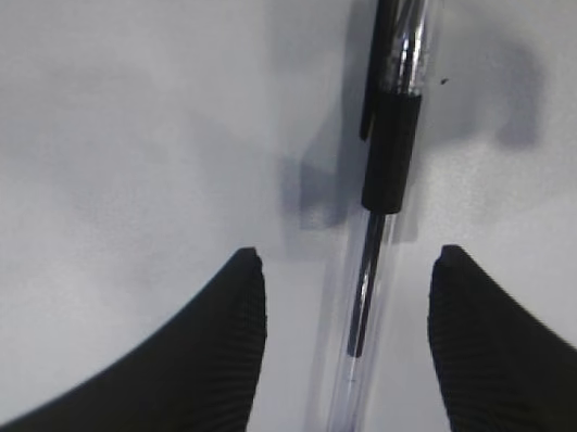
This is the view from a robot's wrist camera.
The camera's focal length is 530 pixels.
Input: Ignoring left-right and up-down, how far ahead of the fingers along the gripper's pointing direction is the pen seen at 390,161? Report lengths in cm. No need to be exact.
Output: roughly 2 centimetres
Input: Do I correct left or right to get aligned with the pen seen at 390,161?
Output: right
